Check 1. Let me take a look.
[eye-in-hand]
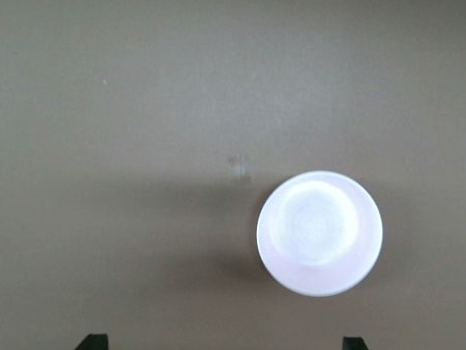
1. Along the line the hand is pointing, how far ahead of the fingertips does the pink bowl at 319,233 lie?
253 mm
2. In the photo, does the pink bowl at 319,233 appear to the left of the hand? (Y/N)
N
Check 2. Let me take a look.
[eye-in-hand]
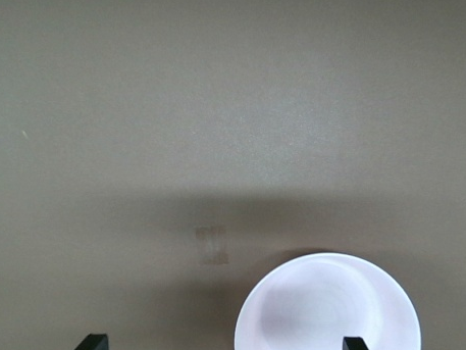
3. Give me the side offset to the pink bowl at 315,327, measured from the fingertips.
58 mm to the right
